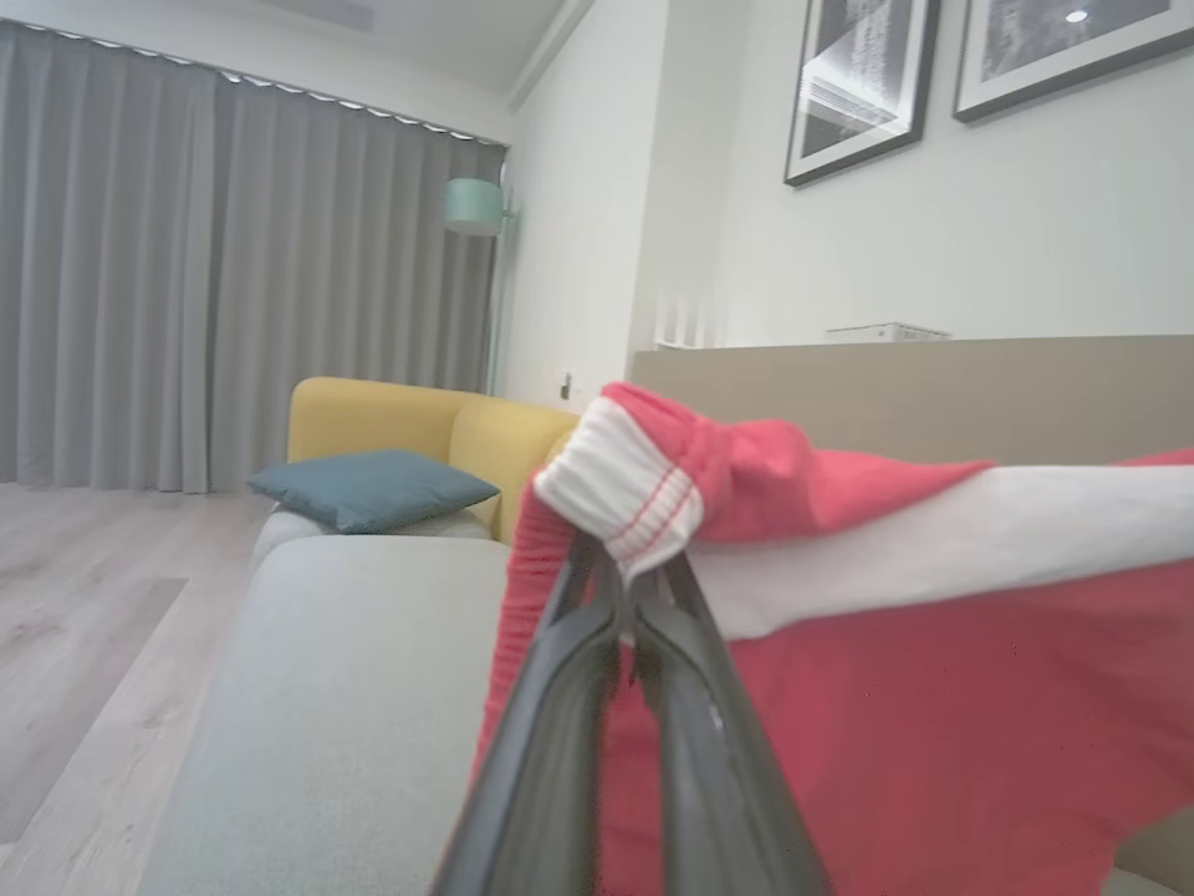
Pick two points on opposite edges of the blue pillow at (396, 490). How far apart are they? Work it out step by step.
True span ≈ 51.3 cm
Edges: (279, 501), (483, 482)
Apparent span = √((483 − 279)² + (501 − 482)²) = 205 px
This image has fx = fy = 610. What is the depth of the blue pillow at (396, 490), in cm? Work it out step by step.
Depth = focal length × true span / apparent span = 610 × 51.3 / 205 = 152.6 cm
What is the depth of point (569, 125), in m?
2.499
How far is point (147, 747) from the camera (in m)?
1.092
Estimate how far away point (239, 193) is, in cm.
296.2
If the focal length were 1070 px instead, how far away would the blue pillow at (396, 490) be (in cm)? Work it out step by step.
Depth = focal length × true span / apparent span = 1070 × 51.3 / 205 = 267.8 cm
